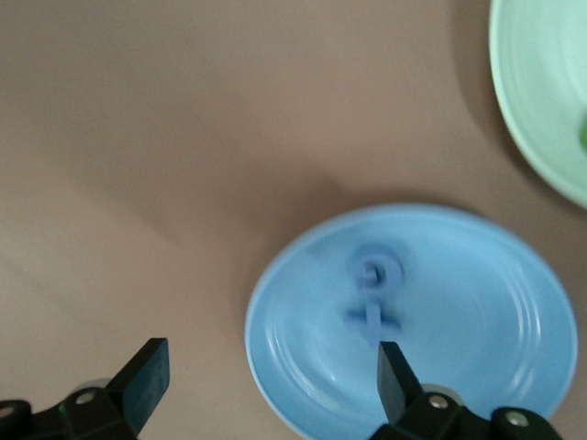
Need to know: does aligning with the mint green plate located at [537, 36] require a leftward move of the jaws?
no
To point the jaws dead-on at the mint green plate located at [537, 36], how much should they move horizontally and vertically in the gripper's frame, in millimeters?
Go 124 mm right and 150 mm up.
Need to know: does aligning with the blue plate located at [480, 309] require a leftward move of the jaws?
no
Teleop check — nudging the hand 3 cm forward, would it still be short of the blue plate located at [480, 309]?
yes
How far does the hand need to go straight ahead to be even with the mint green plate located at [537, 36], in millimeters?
16 mm or so.
